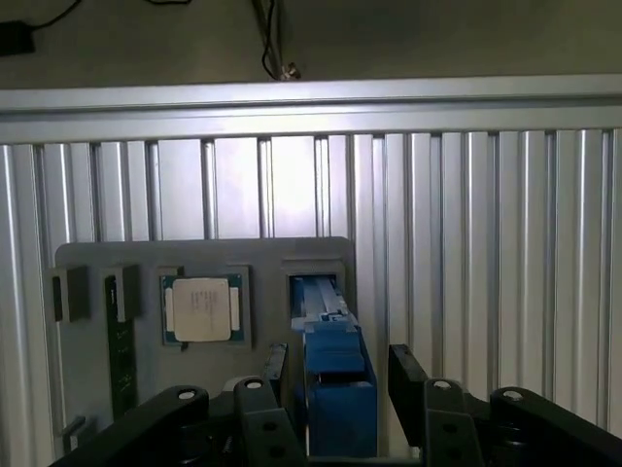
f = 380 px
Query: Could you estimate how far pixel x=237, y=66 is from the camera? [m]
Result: 1.065 meters
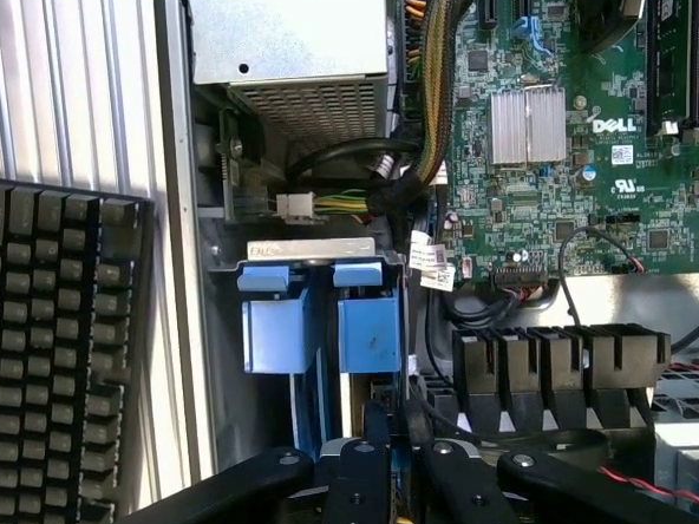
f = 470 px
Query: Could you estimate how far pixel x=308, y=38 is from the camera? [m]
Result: 0.148 meters
